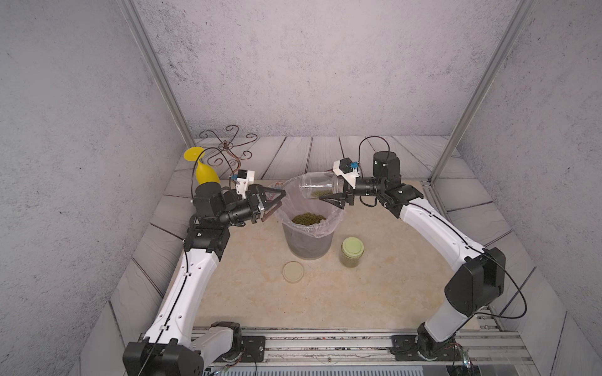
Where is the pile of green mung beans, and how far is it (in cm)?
(308, 218), 99.8 cm
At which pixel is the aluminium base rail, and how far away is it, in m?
(480, 346), 0.759 m
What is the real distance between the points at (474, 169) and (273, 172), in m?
0.91
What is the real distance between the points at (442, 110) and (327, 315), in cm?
92.7
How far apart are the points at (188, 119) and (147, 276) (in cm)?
64.0
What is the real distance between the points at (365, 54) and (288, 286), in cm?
87.9
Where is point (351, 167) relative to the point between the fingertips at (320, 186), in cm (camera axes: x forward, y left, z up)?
-10.4, -7.6, 4.4
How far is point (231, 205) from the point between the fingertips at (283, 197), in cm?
14.3
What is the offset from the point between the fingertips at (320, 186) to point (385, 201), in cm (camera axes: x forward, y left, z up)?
-11.7, -16.1, -4.2
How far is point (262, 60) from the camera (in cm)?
84.4
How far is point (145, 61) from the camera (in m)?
0.81
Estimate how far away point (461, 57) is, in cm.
83.6
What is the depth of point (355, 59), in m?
0.84
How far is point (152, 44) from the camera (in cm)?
79.8
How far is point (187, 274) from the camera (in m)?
0.47
